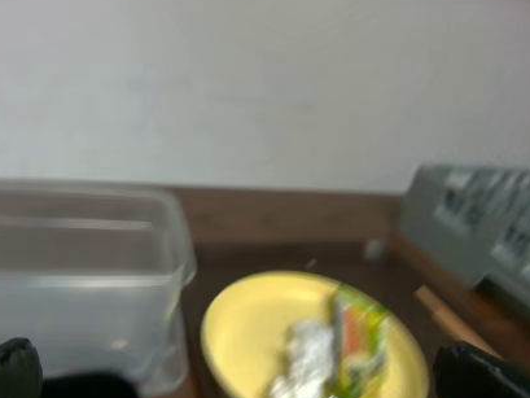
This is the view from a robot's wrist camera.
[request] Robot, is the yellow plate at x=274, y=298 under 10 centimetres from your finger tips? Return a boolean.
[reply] false
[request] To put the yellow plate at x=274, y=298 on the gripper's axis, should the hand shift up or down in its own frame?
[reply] down
